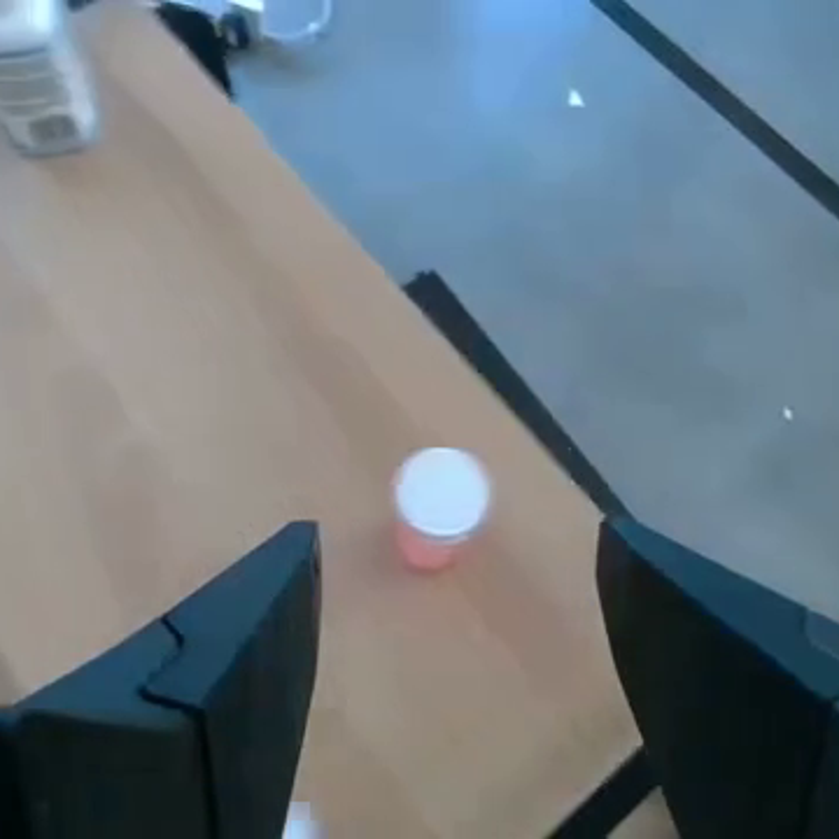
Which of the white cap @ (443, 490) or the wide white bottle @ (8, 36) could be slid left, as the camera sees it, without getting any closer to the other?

the wide white bottle

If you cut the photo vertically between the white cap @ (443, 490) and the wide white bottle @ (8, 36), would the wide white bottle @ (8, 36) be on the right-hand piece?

no

